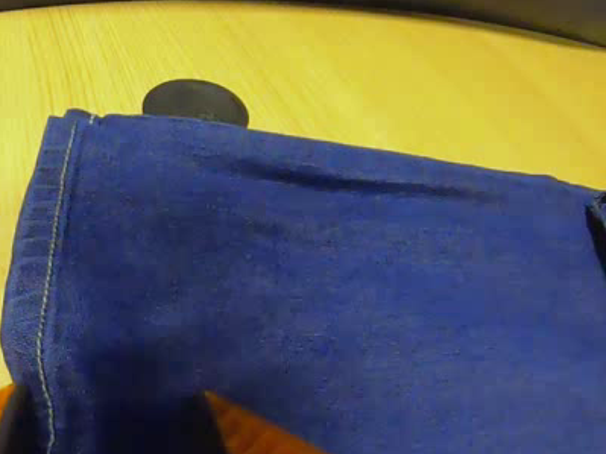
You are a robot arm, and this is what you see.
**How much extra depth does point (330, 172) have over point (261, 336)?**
0.047 m

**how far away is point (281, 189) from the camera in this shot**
0.213 m

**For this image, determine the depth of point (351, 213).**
0.219 m

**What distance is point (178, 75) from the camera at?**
0.253 m

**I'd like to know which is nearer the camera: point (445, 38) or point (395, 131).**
point (395, 131)

